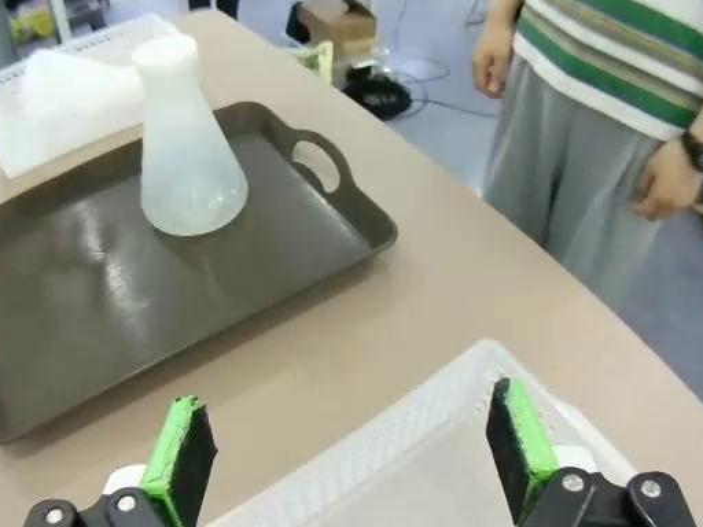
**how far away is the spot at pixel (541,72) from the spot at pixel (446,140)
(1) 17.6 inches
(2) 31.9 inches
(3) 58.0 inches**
3

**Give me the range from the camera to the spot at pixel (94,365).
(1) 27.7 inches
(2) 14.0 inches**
2

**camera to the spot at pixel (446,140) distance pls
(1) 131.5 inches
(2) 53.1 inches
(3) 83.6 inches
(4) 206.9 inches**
3

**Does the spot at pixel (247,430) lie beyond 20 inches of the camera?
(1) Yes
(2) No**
2

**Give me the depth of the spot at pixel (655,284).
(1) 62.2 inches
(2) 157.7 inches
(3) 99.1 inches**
1

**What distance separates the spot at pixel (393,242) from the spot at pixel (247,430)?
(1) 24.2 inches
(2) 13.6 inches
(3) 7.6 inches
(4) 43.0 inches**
3

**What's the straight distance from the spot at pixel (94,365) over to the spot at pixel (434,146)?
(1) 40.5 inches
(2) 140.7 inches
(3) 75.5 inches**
3

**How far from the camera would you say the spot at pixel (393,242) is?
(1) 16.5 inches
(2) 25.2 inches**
1

